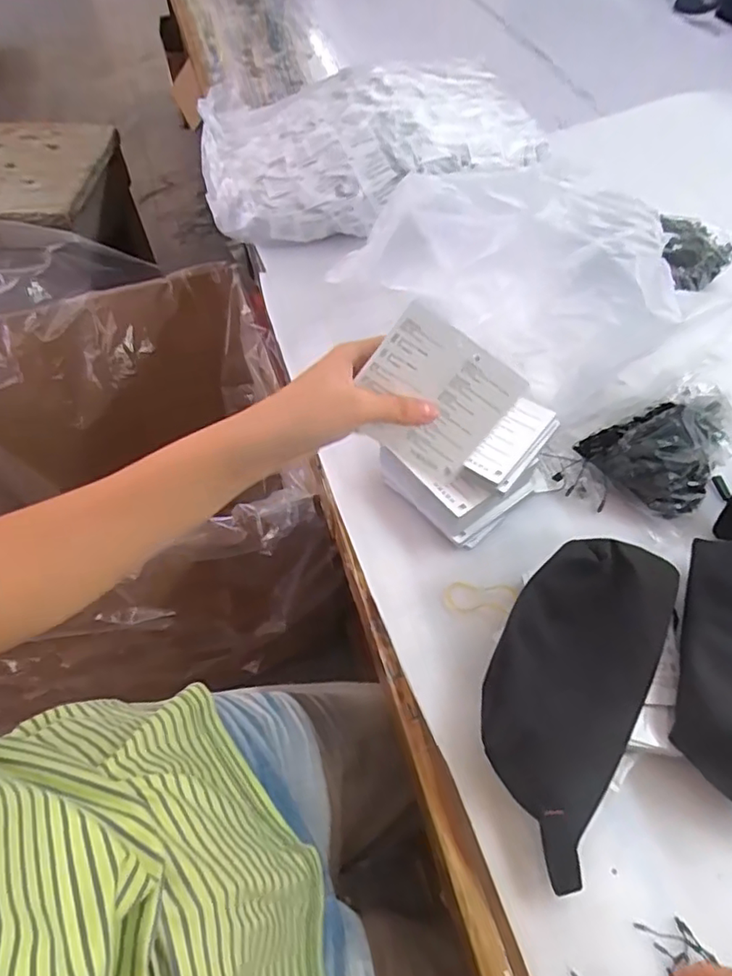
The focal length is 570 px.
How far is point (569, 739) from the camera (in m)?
0.339
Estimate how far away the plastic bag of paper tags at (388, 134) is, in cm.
71.6
